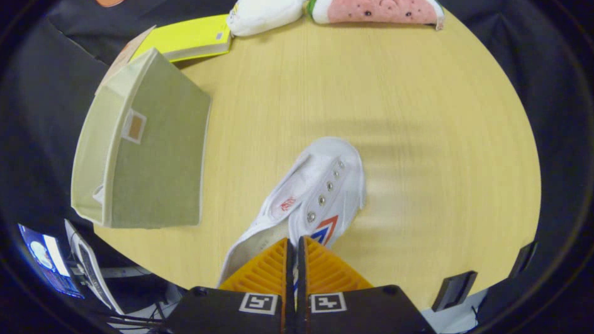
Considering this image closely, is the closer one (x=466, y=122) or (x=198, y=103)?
(x=466, y=122)

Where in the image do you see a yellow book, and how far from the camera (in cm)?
(190,38), 33.3 cm

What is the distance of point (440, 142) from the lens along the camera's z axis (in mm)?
232

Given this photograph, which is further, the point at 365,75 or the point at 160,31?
the point at 160,31

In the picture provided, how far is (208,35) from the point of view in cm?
34.0

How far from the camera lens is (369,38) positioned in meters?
0.300

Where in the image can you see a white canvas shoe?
(316,189)

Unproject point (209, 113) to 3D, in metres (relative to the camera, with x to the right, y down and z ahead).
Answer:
(-0.160, -0.109, 0.332)

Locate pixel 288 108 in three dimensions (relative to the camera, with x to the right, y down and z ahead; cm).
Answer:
(-1.3, -10.2, 29.9)

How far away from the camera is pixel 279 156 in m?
0.282

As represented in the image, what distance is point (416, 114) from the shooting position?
0.816 feet

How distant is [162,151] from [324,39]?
0.367 meters

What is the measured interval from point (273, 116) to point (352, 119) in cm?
11.9

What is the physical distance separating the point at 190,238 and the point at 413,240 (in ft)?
1.097

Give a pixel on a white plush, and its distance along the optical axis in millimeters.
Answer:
(267, 9), 281 millimeters

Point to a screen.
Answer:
[45, 258]

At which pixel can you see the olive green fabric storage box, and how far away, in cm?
(155, 157), 21.4 cm

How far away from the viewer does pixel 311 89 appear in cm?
29.8

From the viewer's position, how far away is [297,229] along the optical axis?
14.9 cm

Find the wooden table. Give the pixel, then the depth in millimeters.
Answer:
[423, 113], 246 millimeters

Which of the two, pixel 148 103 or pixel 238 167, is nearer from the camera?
pixel 148 103

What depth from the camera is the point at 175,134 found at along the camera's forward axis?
0.825 ft

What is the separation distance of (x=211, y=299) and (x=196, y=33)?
55.9 cm
